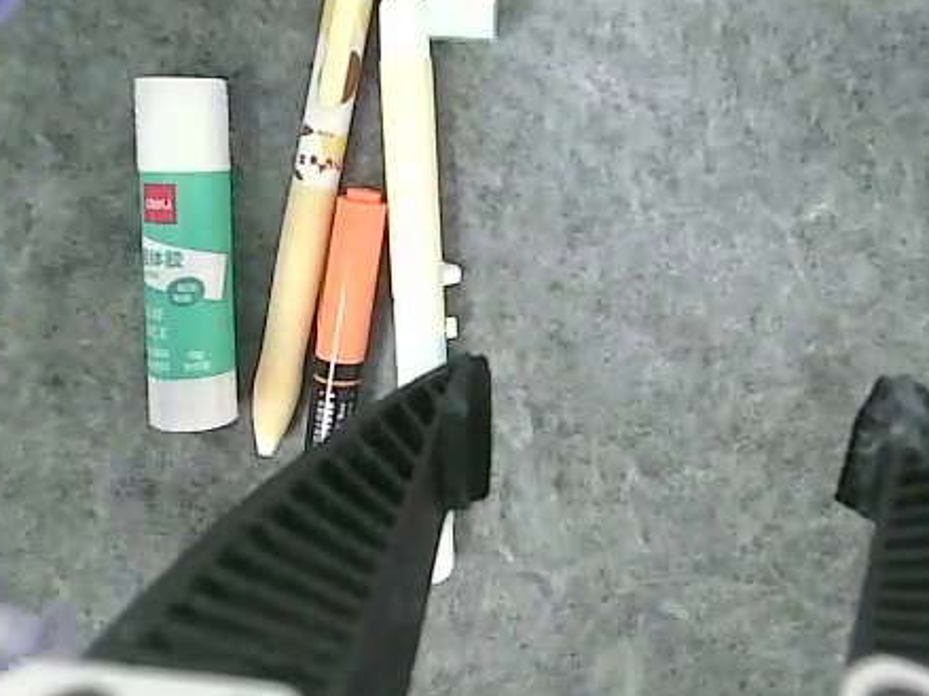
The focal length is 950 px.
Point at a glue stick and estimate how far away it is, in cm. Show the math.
Location: (183, 254)
Opposite edges: (180, 78), (191, 433)
Size in pixels = √((191 - 180)² + (433 - 78)²) = 355 px
True size ≈ 8.2 cm
Distance from the camera = focal length × true size / size in pixels = 950 × 8.2 / 355 = 21.9 cm
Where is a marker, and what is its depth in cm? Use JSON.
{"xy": [350, 282], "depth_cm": 22.4}
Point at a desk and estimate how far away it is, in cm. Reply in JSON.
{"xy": [826, 41], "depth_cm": 23.0}
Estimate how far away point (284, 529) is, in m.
0.095
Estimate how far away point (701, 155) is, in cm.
23.2
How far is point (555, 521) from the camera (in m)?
0.240
